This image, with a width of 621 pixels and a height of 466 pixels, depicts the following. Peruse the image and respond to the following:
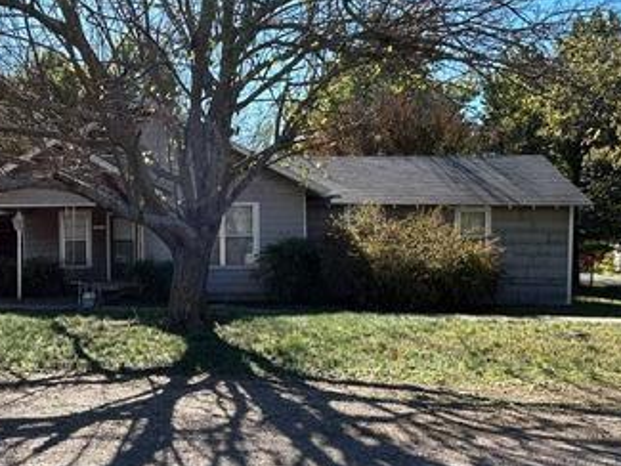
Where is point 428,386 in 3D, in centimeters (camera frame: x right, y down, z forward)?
(131, 173, 899)

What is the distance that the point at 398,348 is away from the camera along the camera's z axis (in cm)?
1080

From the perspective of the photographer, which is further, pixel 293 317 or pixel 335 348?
pixel 293 317

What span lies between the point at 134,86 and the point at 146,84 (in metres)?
0.31

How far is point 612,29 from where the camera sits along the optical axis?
1070 centimetres

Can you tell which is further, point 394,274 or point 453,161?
point 453,161

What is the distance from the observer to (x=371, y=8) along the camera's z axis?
10.6m

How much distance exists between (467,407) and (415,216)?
10.5 meters

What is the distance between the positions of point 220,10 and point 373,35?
6.41ft

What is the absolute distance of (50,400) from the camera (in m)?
7.68

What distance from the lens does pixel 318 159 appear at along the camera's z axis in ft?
60.9

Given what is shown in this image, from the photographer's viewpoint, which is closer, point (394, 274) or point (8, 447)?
point (8, 447)

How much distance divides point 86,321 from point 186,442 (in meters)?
7.29

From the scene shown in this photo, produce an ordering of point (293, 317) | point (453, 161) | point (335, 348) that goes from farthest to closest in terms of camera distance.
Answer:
point (453, 161) → point (293, 317) → point (335, 348)

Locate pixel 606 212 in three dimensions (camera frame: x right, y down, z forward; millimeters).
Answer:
(9589, -594, 27422)

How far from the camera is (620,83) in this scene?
37.7 ft

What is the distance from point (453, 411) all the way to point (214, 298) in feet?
36.9

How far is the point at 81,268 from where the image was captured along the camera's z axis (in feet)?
64.3

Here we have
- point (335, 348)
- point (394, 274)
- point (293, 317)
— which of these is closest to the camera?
point (335, 348)

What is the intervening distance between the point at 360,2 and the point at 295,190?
8.75 metres

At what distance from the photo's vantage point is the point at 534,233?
66.5 ft

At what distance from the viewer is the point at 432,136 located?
32.9 meters

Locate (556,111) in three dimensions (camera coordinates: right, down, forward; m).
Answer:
(3.47, -1.70, 11.96)
